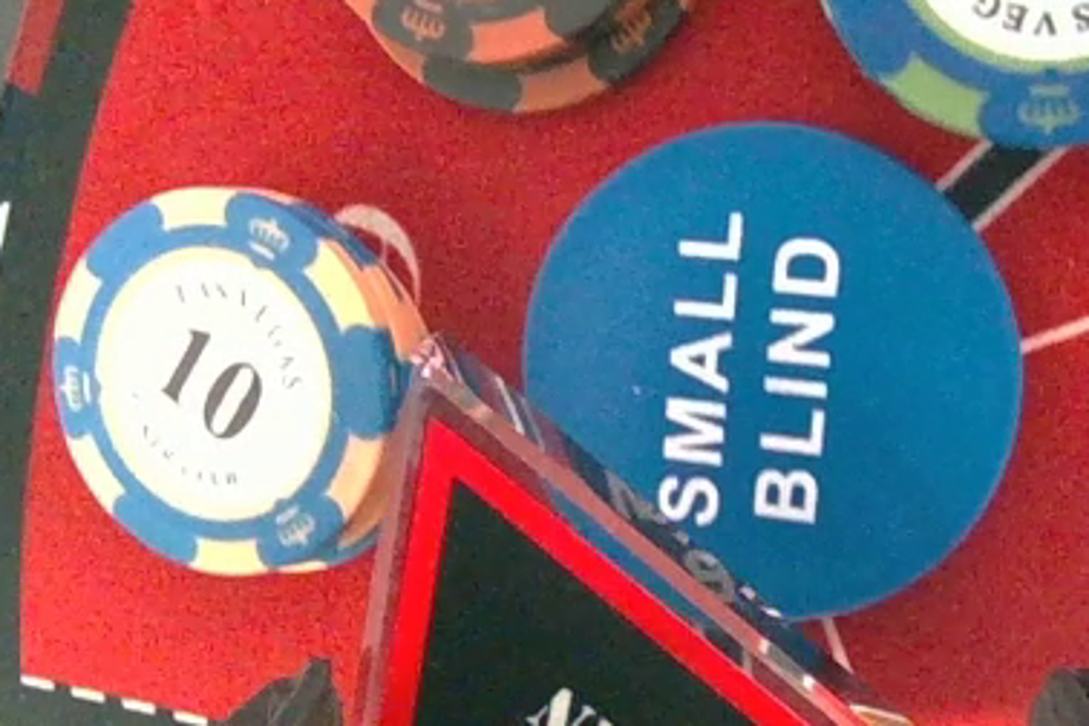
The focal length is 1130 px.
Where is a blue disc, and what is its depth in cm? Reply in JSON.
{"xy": [770, 326], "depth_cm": 10.8}
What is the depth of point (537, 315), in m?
0.11
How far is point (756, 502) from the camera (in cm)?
11.0
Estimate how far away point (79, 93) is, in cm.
13.0
